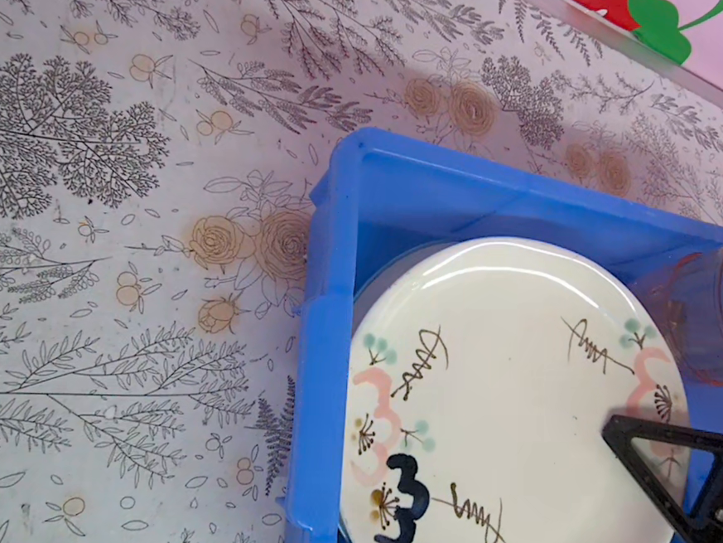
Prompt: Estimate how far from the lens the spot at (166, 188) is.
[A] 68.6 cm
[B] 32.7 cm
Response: B

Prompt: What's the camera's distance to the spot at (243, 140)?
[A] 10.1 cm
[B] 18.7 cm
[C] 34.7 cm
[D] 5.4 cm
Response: C

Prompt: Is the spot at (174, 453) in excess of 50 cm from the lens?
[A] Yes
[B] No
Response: B

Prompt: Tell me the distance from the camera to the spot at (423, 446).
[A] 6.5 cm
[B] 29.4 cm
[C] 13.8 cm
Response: B

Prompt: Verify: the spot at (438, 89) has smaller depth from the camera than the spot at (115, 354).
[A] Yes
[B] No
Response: B

